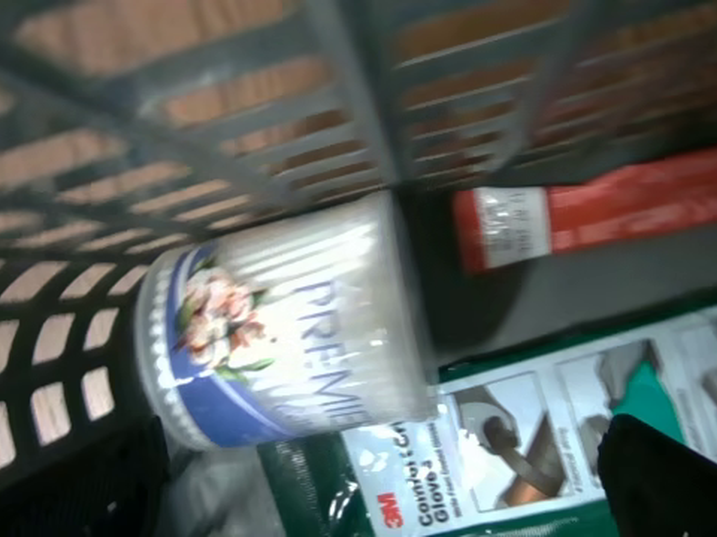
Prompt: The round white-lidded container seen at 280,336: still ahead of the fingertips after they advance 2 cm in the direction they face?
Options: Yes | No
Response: Yes

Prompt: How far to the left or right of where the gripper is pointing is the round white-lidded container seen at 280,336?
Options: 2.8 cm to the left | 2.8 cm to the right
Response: 2.8 cm to the left

